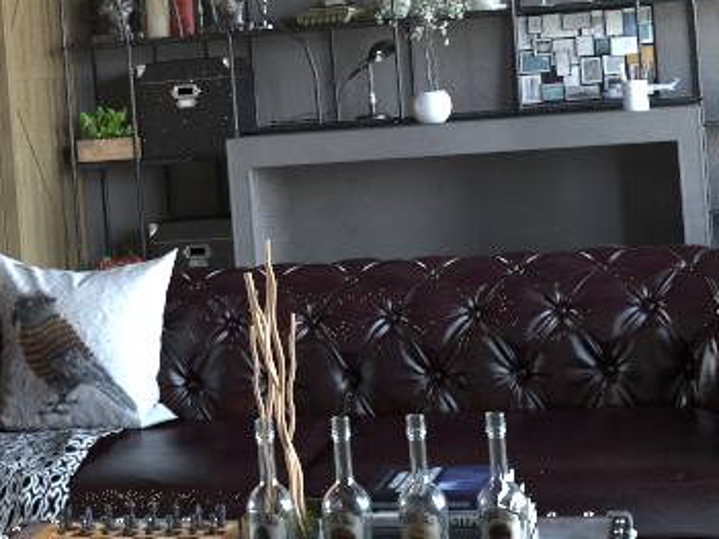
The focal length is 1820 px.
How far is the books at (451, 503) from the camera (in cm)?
334.4
